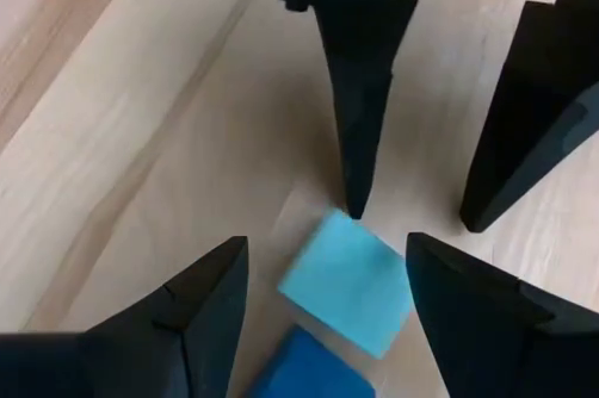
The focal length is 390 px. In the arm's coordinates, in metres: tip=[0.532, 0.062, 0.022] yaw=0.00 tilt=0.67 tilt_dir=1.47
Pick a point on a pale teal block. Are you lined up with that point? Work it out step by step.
Pale teal block: pixel (345, 283)
Spot straight below the gripper: (321, 257)
Gap right in the image ~ 0.007 m
Gap up in the image ~ -0.008 m
Image right, in the arm's axes = (cos(yaw), sin(yaw)) = (cos(0.00), sin(0.00)) = (1.000, 0.000)
Image up, in the arm's axes = (-sin(yaw), cos(yaw)) = (0.000, 1.000)
Move = gap right * image right + gap up * image up = 0.007 * (1.000, 0.000) + (-0.008) * (0.000, 1.000) = (0.007, -0.008) m
New position = tip + move = (0.532, 0.062) + (0.007, -0.008) = (0.539, 0.054) m
Length of the move = sqrt(0.007**2 + (-0.008)**2) = 0.011 m
Lined up (within 0.02 m)? 0.011 < 0.02, so yes
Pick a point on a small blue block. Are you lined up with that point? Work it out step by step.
Small blue block: pixel (307, 373)
Spot straight below the gripper: (321, 257)
Gap right in the image ~ -0.005 m
Gap up in the image ~ -0.032 m
Image right, in the arm's axes = (cos(yaw), sin(yaw)) = (cos(0.00), sin(0.00)) = (1.000, 0.000)
Image up, in the arm's axes = (-sin(yaw), cos(yaw)) = (0.000, 1.000)
Move = gap right * image right + gap up * image up = -0.005 * (1.000, 0.000) + (-0.032) * (0.000, 1.000) = (-0.005, -0.032) m
New position = tip + move = (0.532, 0.062) + (-0.005, -0.032) = (0.527, 0.030) m
Length of the move = sqrt((-0.005)**2 + (-0.032)**2) = 0.032 m
Lined up (within 0.02 m)? 0.032 >= 0.02, so no
